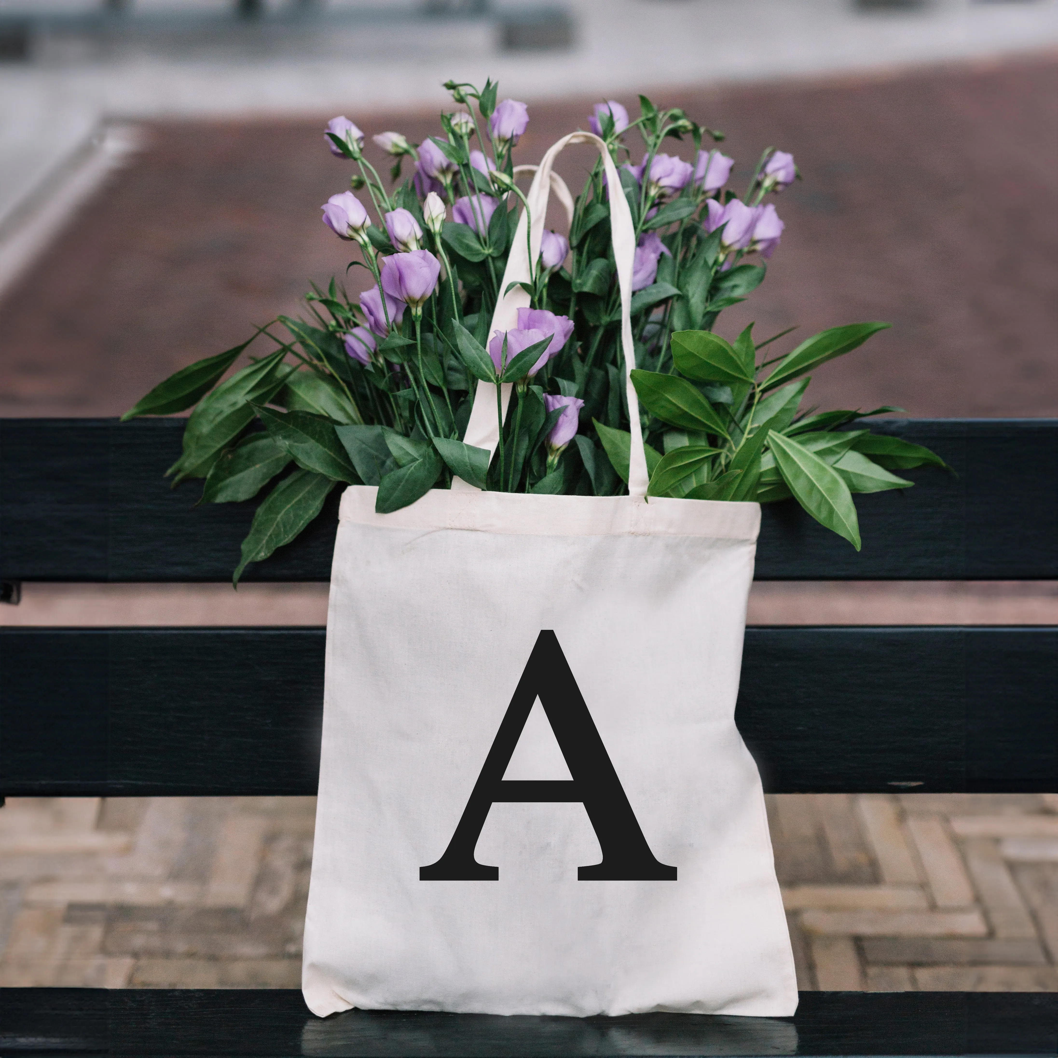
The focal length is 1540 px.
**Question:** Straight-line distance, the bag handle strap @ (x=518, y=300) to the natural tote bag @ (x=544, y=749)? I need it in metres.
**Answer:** 0.34 m

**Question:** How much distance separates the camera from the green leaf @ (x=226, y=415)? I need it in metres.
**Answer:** 1.23 m

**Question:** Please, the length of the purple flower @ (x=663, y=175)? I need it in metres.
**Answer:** 0.05 m

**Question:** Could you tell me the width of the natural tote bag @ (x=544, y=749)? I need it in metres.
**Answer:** 0.31 m

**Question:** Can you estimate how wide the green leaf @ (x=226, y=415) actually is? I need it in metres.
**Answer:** 0.04 m

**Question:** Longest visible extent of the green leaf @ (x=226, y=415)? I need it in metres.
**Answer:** 0.14 m

